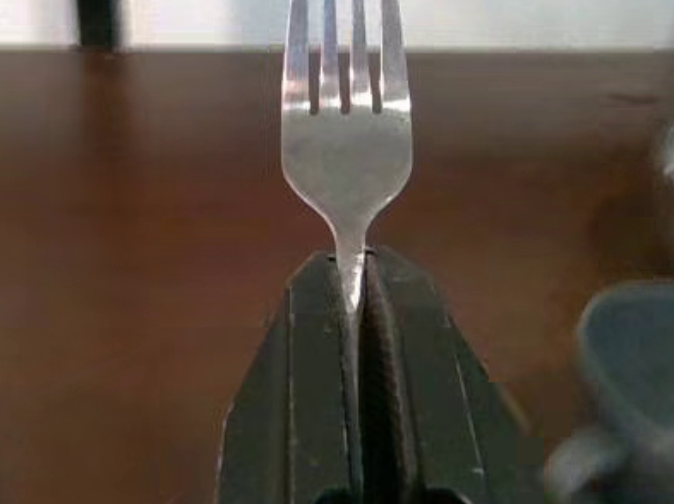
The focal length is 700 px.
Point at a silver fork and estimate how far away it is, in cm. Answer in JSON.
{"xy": [347, 151], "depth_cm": 11.7}
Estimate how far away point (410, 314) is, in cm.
8.2
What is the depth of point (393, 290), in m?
0.087
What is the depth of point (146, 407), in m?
0.276
